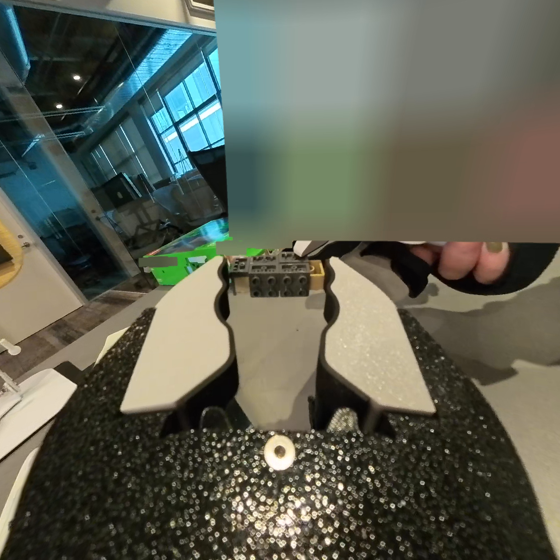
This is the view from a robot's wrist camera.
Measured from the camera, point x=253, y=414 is twenty-one centimetres away.
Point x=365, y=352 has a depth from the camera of eight centimetres.
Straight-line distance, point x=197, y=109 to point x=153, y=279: three hundred fifty-nine centimetres.
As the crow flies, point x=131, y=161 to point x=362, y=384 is six hundred sixteen centimetres.
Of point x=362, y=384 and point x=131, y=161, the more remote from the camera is point x=131, y=161.
